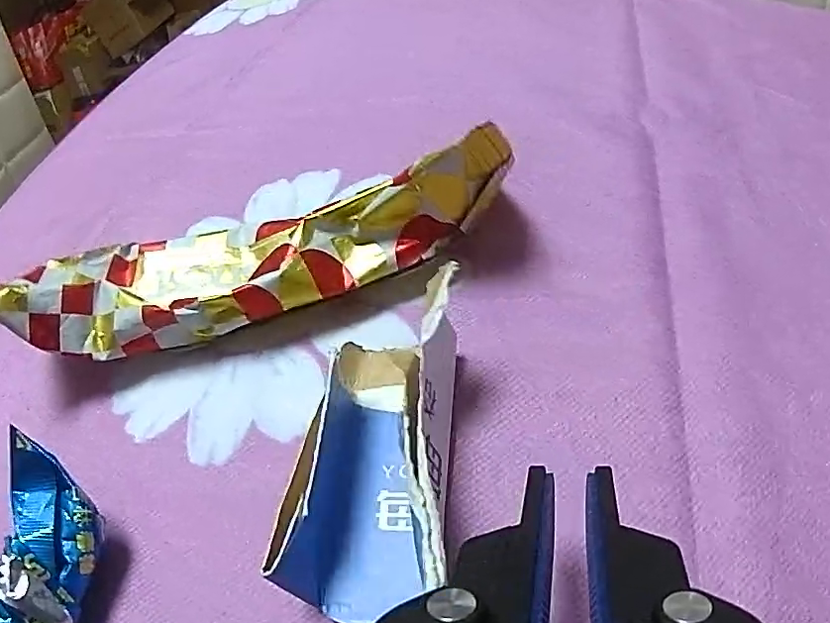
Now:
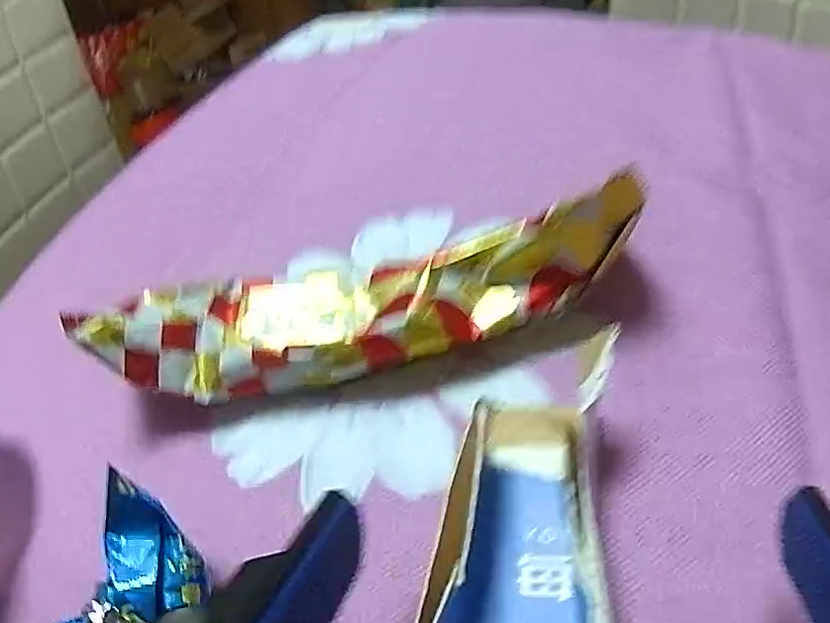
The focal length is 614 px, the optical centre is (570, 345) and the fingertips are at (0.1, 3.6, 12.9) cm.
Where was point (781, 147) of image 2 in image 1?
[678, 88]
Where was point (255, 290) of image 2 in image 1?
[149, 253]
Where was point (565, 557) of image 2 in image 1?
[412, 491]
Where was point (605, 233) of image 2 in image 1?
[472, 183]
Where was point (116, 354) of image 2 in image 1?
[21, 319]
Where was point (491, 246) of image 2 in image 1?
[360, 200]
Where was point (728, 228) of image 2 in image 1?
[615, 169]
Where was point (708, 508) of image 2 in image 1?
[568, 440]
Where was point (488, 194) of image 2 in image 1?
[390, 153]
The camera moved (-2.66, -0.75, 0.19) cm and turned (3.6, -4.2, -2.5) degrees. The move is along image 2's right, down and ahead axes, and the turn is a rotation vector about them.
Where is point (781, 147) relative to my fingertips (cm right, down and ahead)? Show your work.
Same point in image 1: (678, 88)
Lens distortion: too large to triangulate
Depth ≈ 29.7 cm
Right of the camera ≈ 11.1 cm
Down from the camera ≈ -10.5 cm
Offset = (right, down, depth) - fingertips = (11.1, -10.5, 29.7) - (0.1, 3.6, 12.9) = (11.0, -14.1, 16.8) cm
Would the fingertips close on that exact spot? no
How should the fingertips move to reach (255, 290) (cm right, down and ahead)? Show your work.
Same point in image 1: (149, 253)
Lens distortion: too large to triangulate
Depth ≈ 17.8 cm
Right of the camera ≈ -10.1 cm
Down from the camera ≈ -1.8 cm
Offset = (right, down, depth) - fingertips = (-10.1, -1.8, 17.8) - (0.1, 3.6, 12.9) = (-10.2, -5.4, 4.9) cm
Would the fingertips close on that exact spot? no
